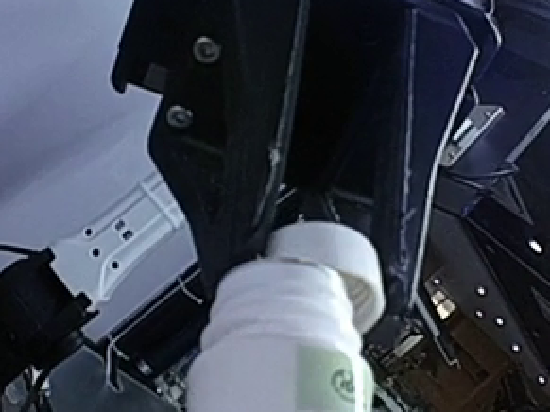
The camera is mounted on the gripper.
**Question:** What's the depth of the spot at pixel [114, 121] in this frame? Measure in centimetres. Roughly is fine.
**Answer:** 72 cm

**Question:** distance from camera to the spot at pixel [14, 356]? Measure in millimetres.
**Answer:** 517 mm

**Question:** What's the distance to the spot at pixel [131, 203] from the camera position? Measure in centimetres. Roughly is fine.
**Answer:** 52 cm

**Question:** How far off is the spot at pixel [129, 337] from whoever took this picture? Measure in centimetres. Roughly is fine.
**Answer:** 87 cm

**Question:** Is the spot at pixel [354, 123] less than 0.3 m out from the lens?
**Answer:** Yes

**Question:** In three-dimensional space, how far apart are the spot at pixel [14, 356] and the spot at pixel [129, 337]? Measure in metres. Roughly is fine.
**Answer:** 0.36 m

